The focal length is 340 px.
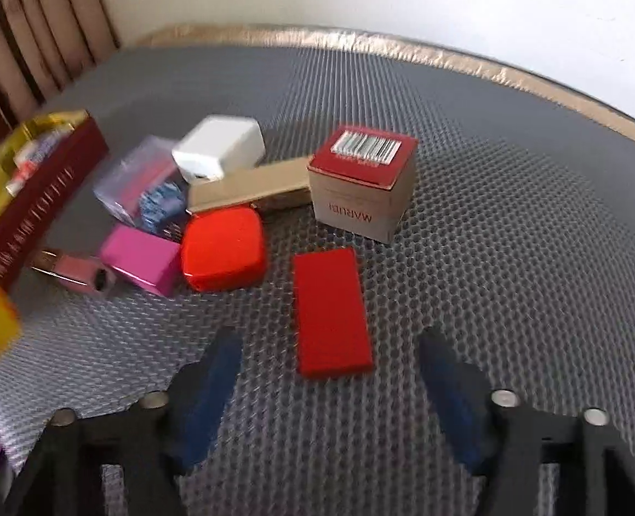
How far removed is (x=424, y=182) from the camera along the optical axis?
0.636ft

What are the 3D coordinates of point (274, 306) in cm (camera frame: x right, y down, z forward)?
(-2.1, 2.3, 16.0)

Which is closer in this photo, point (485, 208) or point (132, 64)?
point (485, 208)

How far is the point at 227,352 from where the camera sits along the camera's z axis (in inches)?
3.88

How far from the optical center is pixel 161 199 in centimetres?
18.3

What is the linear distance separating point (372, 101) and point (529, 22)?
0.771 ft

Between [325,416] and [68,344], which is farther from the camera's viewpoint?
[68,344]

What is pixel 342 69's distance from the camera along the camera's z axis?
11.54 inches

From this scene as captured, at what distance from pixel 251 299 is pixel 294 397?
0.174ft

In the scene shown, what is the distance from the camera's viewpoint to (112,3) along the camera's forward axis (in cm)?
58.1

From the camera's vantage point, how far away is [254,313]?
15.9 cm

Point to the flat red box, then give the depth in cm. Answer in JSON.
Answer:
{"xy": [331, 314], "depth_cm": 14.0}

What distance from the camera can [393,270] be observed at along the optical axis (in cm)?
16.3

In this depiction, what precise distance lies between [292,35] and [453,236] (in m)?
0.364

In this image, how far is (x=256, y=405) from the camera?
5.27 inches

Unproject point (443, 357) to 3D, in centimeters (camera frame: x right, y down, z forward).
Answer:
(3.7, 3.0, 9.1)

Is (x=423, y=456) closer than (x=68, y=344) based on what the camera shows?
Yes

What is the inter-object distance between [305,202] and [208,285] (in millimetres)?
70
